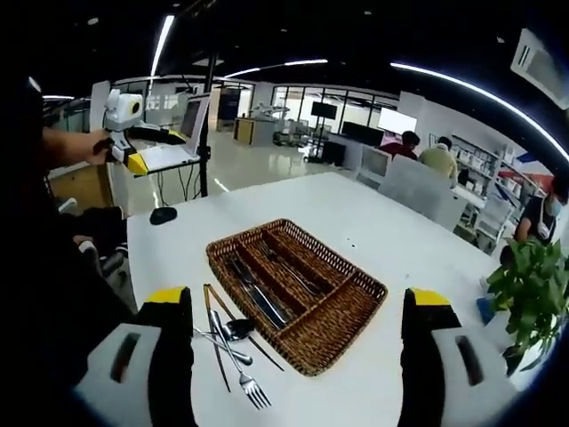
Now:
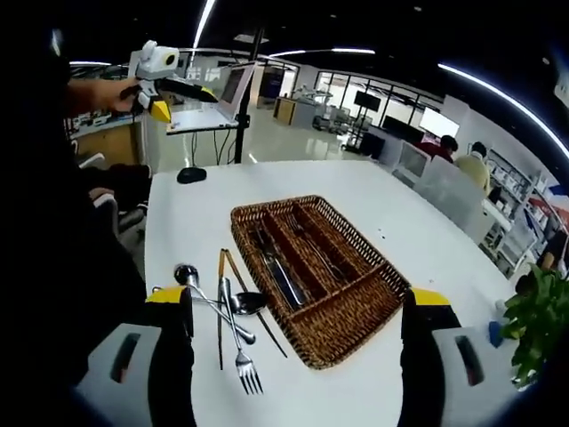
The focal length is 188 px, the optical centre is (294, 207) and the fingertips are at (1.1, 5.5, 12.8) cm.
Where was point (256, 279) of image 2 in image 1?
[241, 307]
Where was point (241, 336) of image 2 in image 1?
[239, 359]
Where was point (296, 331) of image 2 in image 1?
[285, 346]
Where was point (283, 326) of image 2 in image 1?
[273, 344]
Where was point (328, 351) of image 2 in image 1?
[319, 359]
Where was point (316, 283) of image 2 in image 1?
[294, 301]
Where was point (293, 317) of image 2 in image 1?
[280, 334]
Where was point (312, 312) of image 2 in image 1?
[296, 327]
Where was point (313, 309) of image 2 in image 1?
[296, 324]
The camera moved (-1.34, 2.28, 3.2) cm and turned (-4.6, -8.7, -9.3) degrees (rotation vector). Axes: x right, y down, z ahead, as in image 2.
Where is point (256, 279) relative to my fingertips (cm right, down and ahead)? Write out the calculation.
Match in image 1: (241, 307)
Lens distortion: too large to triangulate
Depth by eye ≈ 31.2 cm
Right of the camera ≈ -6.8 cm
Down from the camera ≈ 12.8 cm
Offset = (right, down, depth) - fingertips = (-6.8, 12.8, 31.2) - (1.1, 5.5, 12.8) = (-7.9, 7.3, 18.4) cm
Would closing now pinch that exact spot? no
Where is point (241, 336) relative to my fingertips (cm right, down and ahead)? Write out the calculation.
Match in image 1: (239, 359)
Lens distortion: too large to triangulate
Depth by eye ≈ 23.2 cm
Right of the camera ≈ -8.2 cm
Down from the camera ≈ 19.8 cm
Offset = (right, down, depth) - fingertips = (-8.2, 19.8, 23.2) - (1.1, 5.5, 12.8) = (-9.3, 14.3, 10.4) cm
Would closing now pinch that exact spot? no
